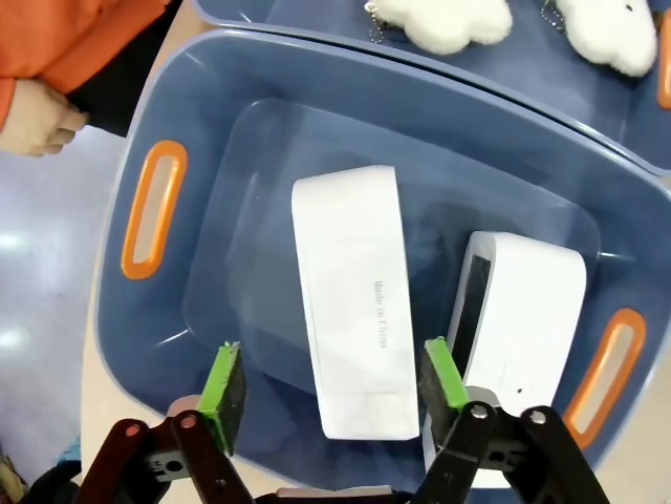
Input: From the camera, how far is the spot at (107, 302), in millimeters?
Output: 188 millimeters
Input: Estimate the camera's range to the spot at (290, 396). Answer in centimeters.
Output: 24.1 centimeters
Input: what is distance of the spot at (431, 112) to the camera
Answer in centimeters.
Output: 17.4 centimeters
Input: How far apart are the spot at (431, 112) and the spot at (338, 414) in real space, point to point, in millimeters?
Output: 154 millimeters
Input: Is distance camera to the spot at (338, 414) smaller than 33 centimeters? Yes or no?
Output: yes
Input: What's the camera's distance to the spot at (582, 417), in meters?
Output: 0.228 meters
